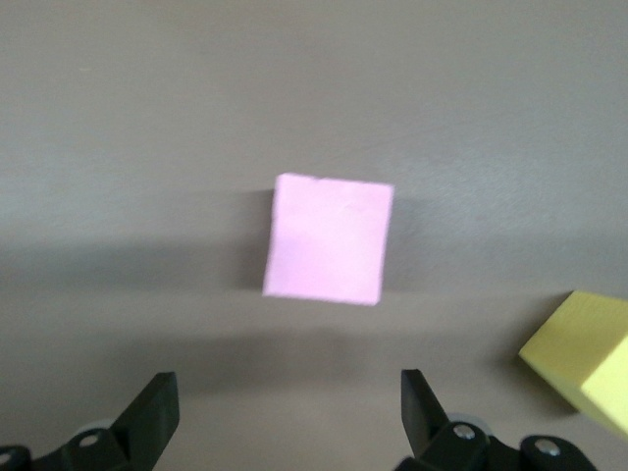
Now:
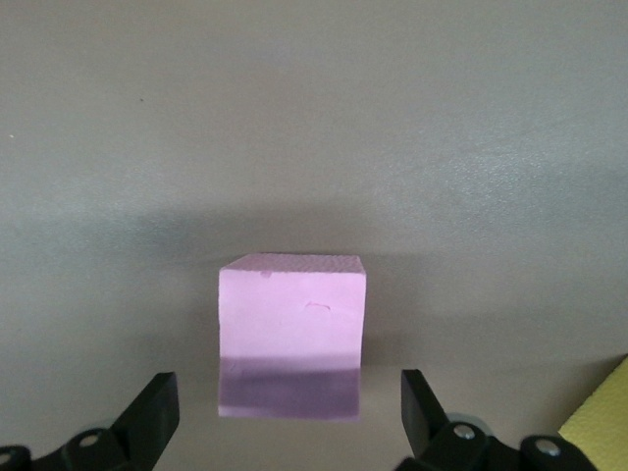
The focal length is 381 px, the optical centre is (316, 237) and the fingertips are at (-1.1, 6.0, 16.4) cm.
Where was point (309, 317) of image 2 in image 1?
[346, 216]
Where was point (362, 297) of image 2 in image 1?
[388, 204]
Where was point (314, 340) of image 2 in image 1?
[348, 234]
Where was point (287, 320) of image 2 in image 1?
[329, 217]
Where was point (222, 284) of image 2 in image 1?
[281, 184]
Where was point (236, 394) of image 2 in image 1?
[283, 273]
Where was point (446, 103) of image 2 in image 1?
[447, 86]
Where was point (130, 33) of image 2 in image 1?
out of view
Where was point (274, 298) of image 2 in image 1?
[320, 199]
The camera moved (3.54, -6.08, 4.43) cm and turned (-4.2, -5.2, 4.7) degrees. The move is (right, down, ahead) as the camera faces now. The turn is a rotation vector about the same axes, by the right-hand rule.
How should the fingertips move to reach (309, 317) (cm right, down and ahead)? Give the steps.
Match in image 1: (346, 216)
Lens distortion: small
Without the rotation = (346, 216) rotated by (4.2, 5.2, -4.7) degrees = (378, 184)
Shift in y = 184 - 317 = -133 px
Pixels from centre = 184 - 237 = -53 px
Depth = (focal length * move down - pixels from centre * move ahead) / shift = (381 * (-6.08) - (-53) * 4.43) / (-133) = (-2316.48 - (-234.79)) / (-133) = -2081.69 / (-133) = 15.7 cm
Right of the camera = (x - centre x) * depth / focal length = (309 - 316) * 15.7 / 381 = -0.3 cm
Down from the camera = (y - centre y) * depth / focal length = (317 - 237) * 15.7 / 381 = 3.3 cm
Offset = (right, down, depth) - fingertips = (-0.3, 3.3, 15.7) - (-1.1, 6.0, 16.4) = (0.8, -2.7, -0.7) cm
If I closed now, would that point be between the fingertips? no
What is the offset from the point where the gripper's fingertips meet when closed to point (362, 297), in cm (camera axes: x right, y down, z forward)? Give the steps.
Match in image 1: (388, 204)
Lens distortion: small
Without the rotation = (388, 204) rotated by (4.2, 5.2, -4.7) degrees = (421, 167)
Shift in y = 167 - 297 = -130 px
Pixels from centre = 167 - 237 = -70 px
Depth = (focal length * move down - pixels from centre * move ahead) / shift = (381 * (-6.08) - (-70) * 4.43) / (-130) = (-2316.48 - (-310.1)) / (-130) = -2006.38 / (-130) = 15.4 cm
Right of the camera = (x - centre x) * depth / focal length = (362 - 316) * 15.4 / 381 = 1.9 cm
Down from the camera = (y - centre y) * depth / focal length = (297 - 237) * 15.4 / 381 = 2.4 cm
Offset = (right, down, depth) - fingertips = (1.9, 2.4, 15.4) - (-1.1, 6.0, 16.4) = (3.0, -3.6, -1.0) cm
If I closed now, would that point be between the fingertips? no
